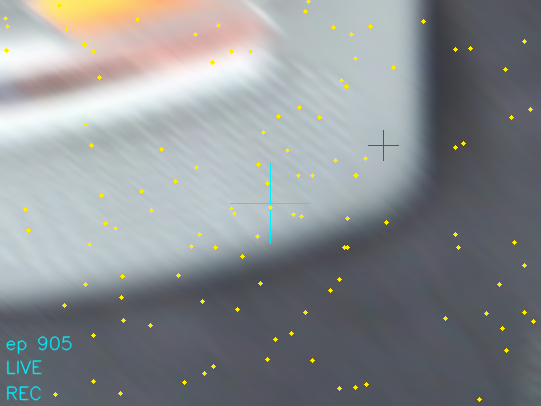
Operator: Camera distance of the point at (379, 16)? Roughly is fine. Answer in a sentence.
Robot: The photo places the point at (379, 16) at a depth of 34 cm.
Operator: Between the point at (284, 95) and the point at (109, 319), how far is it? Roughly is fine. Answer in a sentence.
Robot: Going straight from the point at (109, 319) to the point at (284, 95) covers 15 cm.
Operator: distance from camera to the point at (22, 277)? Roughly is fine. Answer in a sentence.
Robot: From the viewpoint of this photo, the point at (22, 277) is 42 cm away.
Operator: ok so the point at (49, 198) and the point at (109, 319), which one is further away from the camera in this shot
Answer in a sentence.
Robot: Of the point at (49, 198) and the point at (109, 319), the one farther from the camera is the point at (109, 319).
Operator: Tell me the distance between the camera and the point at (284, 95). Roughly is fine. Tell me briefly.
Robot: The point at (284, 95) sits 35 cm from the camera.
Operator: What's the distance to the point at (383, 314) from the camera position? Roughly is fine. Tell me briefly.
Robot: The depth of the point at (383, 314) is 41 cm.
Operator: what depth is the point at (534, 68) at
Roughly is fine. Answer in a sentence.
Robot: The estimated depth of the point at (534, 68) from the camera is 48 cm.
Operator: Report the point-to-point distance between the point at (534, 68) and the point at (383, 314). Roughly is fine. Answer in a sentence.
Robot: Taking depth into account, the point at (534, 68) and the point at (383, 314) are 16 cm apart.
